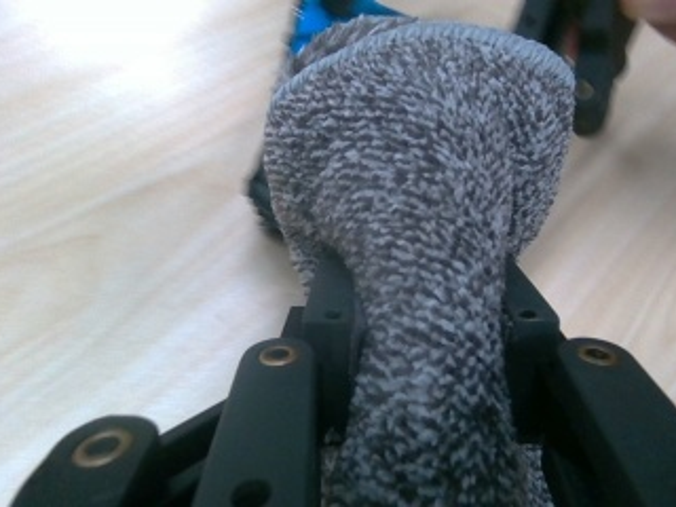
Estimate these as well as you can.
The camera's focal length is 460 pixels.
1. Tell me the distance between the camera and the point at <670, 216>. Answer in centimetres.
approximately 21.8 cm
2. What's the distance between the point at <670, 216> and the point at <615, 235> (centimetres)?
approximately 3.8 cm
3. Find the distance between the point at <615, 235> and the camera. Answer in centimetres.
approximately 20.9 cm
